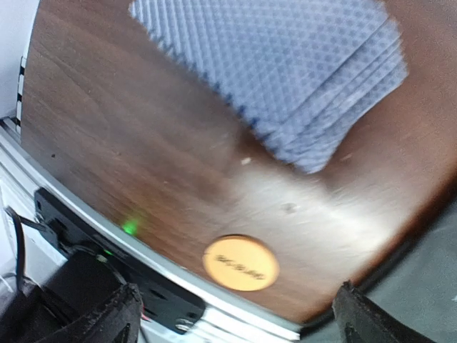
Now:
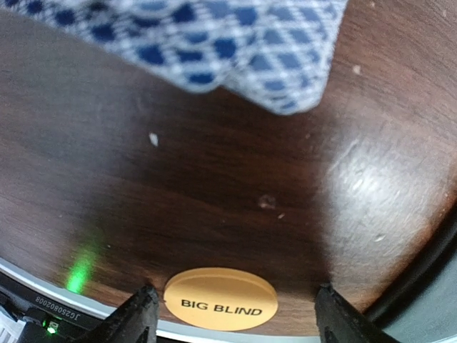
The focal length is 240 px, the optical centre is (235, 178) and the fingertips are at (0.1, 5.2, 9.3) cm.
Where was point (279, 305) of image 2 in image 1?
[277, 277]
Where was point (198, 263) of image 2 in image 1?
[239, 232]
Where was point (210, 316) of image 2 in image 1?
[229, 272]
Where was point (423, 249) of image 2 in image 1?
[376, 266]
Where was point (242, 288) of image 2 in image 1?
[259, 255]
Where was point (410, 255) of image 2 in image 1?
[366, 267]
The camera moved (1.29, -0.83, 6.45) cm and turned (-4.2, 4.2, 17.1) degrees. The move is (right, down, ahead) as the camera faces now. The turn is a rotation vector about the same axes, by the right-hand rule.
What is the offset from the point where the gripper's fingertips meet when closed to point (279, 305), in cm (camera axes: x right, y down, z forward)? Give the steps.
Match in image 1: (277, 277)
Lens distortion: too large to triangulate
Estimated depth ≈ 9.6 cm
Right of the camera ≈ 2.0 cm
Down from the camera ≈ 5.7 cm
From the fingertips = (right, down, depth) - fingertips = (2.0, 5.7, 9.6) - (0.1, 5.2, 9.3) = (1.9, 0.5, 0.3) cm
Is that point where the fingertips would close? yes
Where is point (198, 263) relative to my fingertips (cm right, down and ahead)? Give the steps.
Match in image 1: (239, 232)
Lens distortion: small
Corrected for the turn = (239, 232) rotated by (4.2, -4.2, -17.1) degrees = (235, 213)
Disparity in y = 213 - 263 = -50 px
Pixels from centre = 213 - 178 = 35 px
Depth = (focal length × move down - pixels from centre × move ahead) / disparity = (240 × (-0.83) - 35 × 6.45) / (-50) = (-199.2 - 225.75) / (-50) = -424.95 / (-50) = 8.5 cm
Right of the camera ≈ -1.4 cm
Down from the camera ≈ 3.2 cm
From the fingertips = (right, down, depth) - fingertips = (-1.4, 3.2, 8.5) - (0.1, 5.2, 9.3) = (-1.5, -2.0, -0.8) cm
Is that point where the fingertips would close? no
